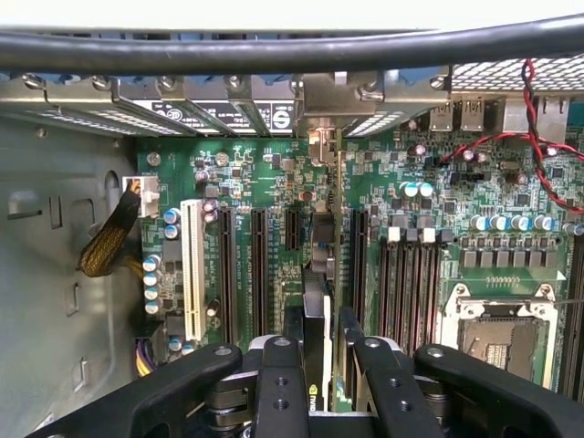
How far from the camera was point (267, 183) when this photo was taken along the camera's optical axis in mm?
221

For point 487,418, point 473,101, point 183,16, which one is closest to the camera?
point 183,16

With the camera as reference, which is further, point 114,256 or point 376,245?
point 376,245

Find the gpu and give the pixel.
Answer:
(315, 302)

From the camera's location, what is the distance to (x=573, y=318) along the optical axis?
0.229 metres

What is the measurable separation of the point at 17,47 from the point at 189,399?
0.276 ft

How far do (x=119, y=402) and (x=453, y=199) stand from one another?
0.207m

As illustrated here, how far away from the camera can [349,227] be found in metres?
0.224

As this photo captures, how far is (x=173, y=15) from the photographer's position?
0.211ft

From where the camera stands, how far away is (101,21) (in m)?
0.064

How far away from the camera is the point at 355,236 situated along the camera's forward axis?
21.9cm

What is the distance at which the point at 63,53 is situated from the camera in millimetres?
66

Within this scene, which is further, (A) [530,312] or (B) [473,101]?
(A) [530,312]

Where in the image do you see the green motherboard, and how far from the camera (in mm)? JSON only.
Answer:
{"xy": [265, 174], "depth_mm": 221}

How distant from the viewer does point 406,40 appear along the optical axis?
6.7 cm

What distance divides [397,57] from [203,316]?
19.4 cm

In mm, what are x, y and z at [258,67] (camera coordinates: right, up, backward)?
(-6, 31, -71)

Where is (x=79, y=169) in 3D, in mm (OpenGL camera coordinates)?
(-103, 26, -173)

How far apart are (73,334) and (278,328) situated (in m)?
0.116
